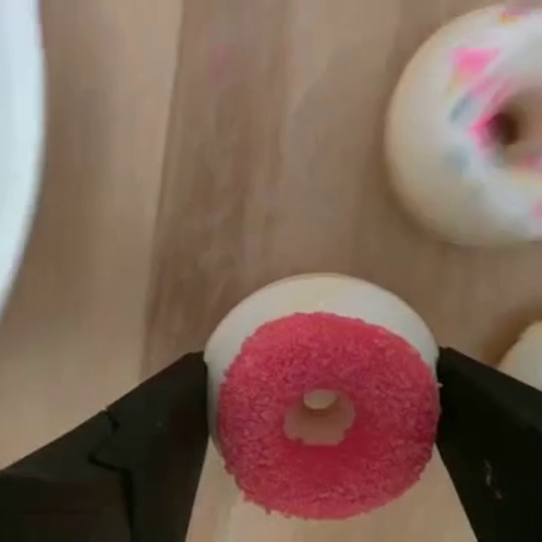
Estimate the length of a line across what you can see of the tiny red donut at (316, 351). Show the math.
Physical size ≈ 4.0 cm
Edge pixels: (217, 416), (438, 416)
Size in pixels = 438 − 217 = 221 px
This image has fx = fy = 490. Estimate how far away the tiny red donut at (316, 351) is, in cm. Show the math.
Distance from the camera = focal length × physical size ÷ size in pixels = 490 × 4.0 ÷ 221 = 8.9 cm
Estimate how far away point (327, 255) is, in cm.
11.7
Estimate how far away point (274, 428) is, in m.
0.087
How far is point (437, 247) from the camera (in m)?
0.118
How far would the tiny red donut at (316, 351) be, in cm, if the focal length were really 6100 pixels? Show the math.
Distance from the camera = focal length × physical size ÷ size in pixels = 6100 × 4.0 ÷ 221 = 110.4 cm
